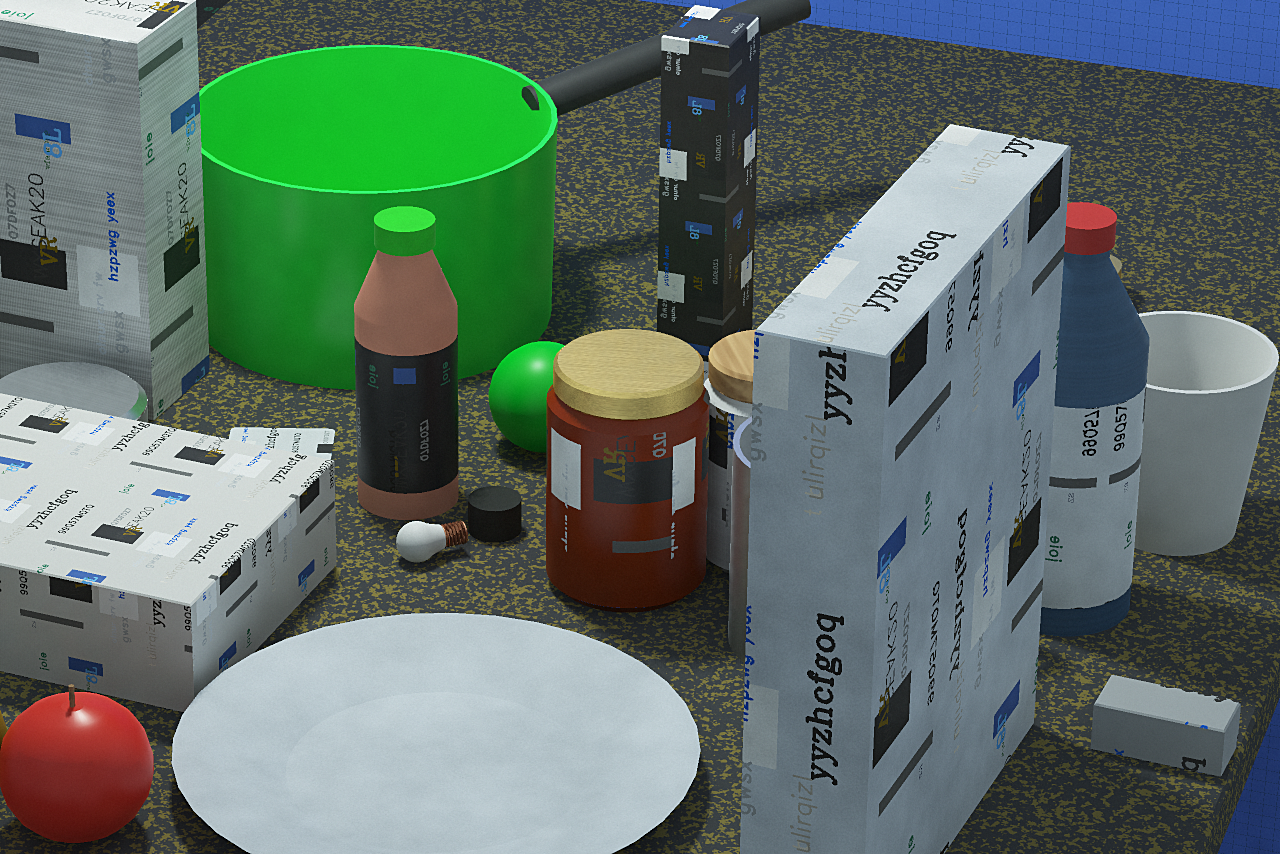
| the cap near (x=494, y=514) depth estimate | 2.12 m |
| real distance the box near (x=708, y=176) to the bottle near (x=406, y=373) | 0.21 m |
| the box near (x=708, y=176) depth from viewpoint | 2.22 m |
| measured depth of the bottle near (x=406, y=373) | 2.11 m |
